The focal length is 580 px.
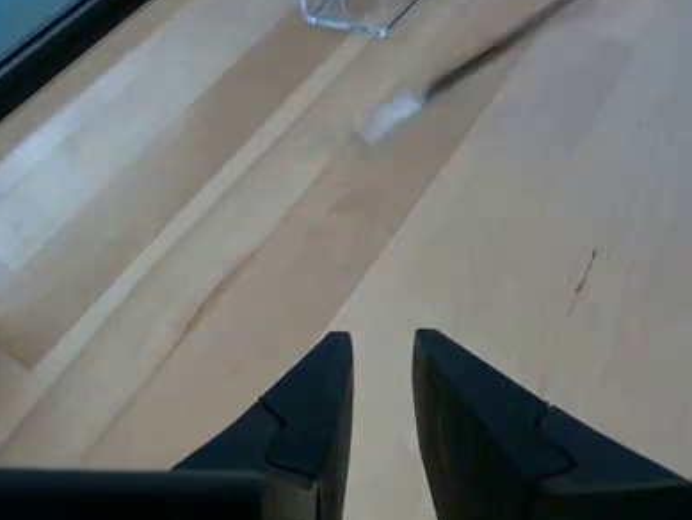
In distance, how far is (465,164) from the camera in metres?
0.26

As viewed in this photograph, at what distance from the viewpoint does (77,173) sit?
288 mm

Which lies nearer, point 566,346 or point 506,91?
point 566,346

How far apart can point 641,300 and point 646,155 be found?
73 mm

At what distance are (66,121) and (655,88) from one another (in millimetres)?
303

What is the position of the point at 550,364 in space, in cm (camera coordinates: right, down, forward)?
(7.2, 3.7, 20.7)

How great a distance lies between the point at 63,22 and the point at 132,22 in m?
0.04

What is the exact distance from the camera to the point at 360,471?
0.19 metres

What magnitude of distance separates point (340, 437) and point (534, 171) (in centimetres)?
20.5

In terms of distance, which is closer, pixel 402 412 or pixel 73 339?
pixel 402 412

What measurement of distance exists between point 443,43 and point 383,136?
7.4 centimetres

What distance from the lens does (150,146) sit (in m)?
0.29

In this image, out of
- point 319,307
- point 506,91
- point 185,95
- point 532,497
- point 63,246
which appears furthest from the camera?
point 185,95

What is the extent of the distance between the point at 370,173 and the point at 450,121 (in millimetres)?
49

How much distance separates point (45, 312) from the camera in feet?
0.79

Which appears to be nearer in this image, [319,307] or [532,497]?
[532,497]

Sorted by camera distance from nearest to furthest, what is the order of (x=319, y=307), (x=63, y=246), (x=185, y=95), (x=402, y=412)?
(x=402, y=412) < (x=319, y=307) < (x=63, y=246) < (x=185, y=95)

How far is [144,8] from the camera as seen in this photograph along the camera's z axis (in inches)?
14.38

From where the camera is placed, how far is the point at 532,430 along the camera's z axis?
6.8cm

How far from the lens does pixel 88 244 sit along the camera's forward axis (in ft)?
0.86

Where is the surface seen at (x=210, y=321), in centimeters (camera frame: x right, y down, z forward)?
(-5.5, 2.5, 23.1)

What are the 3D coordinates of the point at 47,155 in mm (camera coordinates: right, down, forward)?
(-160, -56, 298)

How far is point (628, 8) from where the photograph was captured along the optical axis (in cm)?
31.0
